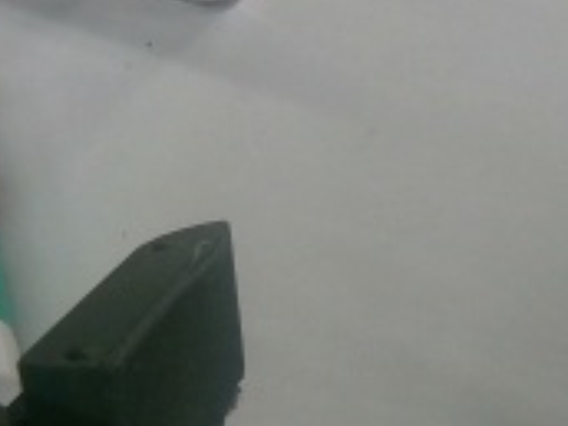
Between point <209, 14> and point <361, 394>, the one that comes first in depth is point <361, 394>.
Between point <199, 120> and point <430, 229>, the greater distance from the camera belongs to point <199, 120>.
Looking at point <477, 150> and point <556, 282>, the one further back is point <477, 150>.
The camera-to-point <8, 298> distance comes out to 16 centimetres.
